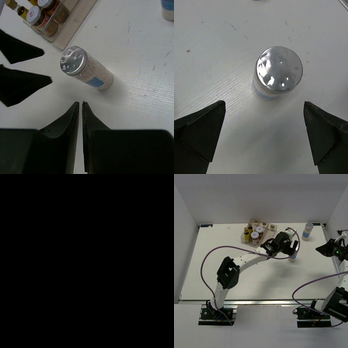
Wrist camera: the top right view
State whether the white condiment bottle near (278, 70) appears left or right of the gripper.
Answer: right
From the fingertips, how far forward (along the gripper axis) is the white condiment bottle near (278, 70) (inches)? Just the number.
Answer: 1.6
